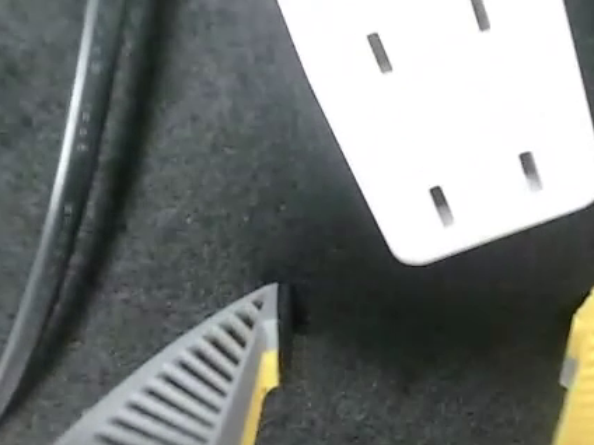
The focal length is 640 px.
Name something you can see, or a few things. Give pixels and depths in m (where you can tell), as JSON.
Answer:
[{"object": "white outlet block", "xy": [446, 73], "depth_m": 0.074}, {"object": "black cable", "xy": [83, 186]}]

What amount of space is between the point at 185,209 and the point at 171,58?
25mm

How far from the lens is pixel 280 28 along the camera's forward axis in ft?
0.30

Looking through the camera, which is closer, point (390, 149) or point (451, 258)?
point (390, 149)

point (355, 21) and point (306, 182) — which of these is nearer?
point (355, 21)

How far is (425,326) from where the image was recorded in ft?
0.38

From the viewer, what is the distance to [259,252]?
0.362 feet

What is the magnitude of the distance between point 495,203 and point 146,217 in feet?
0.19

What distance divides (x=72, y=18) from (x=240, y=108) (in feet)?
0.09

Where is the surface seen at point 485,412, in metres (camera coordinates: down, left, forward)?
(0.038, -0.038, 0.127)

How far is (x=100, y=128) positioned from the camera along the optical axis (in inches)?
3.53

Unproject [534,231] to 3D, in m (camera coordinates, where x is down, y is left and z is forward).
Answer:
(0.002, -0.040, 0.106)

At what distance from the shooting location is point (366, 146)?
8.0 cm

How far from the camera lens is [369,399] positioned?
127mm

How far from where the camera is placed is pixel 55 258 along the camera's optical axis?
0.10 metres

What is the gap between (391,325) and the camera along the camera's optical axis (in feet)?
0.39

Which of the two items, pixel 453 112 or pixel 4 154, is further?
pixel 4 154

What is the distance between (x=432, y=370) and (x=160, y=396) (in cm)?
5.4
